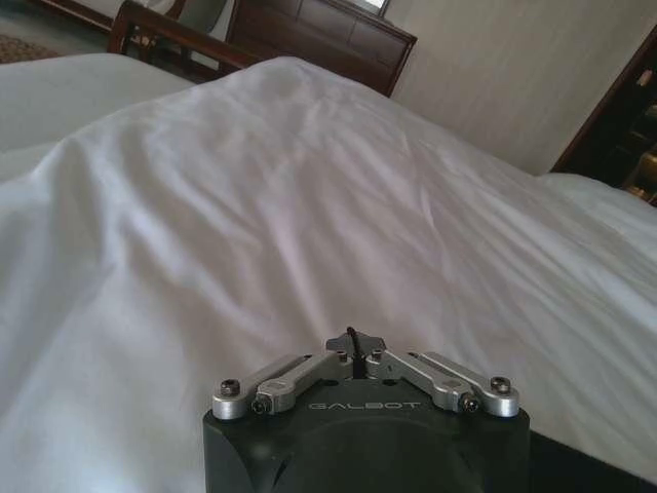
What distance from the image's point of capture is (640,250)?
39.51 inches

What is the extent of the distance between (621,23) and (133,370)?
3.843m

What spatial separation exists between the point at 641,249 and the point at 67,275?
48.63 inches

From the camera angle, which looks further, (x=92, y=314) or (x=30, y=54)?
(x=30, y=54)

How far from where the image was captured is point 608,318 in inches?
20.09

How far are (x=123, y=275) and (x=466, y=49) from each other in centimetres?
335.6

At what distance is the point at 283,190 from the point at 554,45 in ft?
11.111

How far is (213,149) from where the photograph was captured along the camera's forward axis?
17.64 inches

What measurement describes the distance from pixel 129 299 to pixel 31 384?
2.48 inches

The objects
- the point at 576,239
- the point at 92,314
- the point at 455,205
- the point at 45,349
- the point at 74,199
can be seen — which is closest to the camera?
the point at 45,349

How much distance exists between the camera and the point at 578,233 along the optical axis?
0.820 metres

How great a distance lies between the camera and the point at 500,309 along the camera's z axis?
42.1 centimetres

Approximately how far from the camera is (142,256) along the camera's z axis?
264 millimetres

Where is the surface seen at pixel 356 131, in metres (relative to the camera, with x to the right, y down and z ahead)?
(0.051, -0.232, 0.780)

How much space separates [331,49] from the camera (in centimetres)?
263.0

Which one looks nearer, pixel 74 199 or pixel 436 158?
pixel 74 199

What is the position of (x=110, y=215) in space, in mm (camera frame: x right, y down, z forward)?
(-157, -27, 287)

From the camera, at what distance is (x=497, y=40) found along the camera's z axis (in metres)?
2.968

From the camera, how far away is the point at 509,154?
3355 millimetres

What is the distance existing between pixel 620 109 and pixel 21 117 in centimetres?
366.7

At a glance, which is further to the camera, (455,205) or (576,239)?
(576,239)

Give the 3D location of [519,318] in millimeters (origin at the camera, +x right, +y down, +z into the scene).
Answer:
(200, 70, 427)

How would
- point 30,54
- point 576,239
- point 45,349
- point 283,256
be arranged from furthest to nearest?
point 30,54, point 576,239, point 283,256, point 45,349
